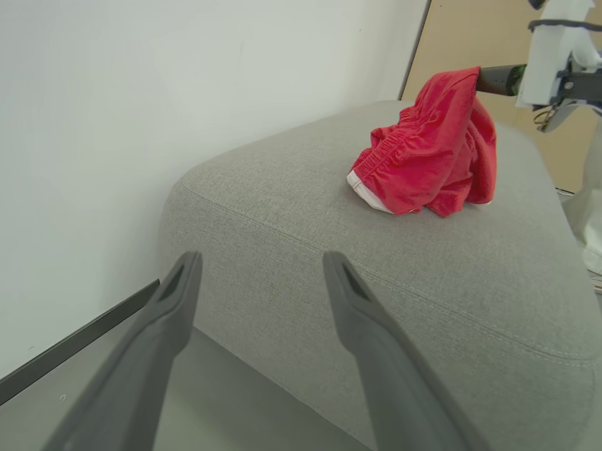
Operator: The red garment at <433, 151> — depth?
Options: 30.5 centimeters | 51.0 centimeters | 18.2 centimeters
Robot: 30.5 centimeters
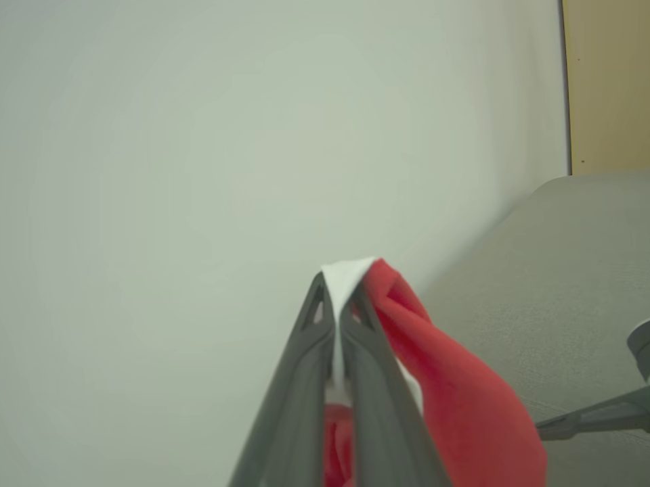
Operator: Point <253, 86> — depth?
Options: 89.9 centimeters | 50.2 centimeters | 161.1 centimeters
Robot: 50.2 centimeters
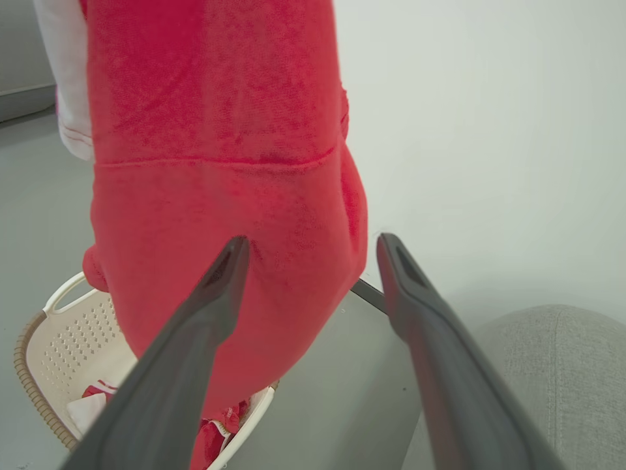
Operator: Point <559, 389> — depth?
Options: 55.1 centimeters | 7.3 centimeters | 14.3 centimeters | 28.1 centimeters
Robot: 28.1 centimeters
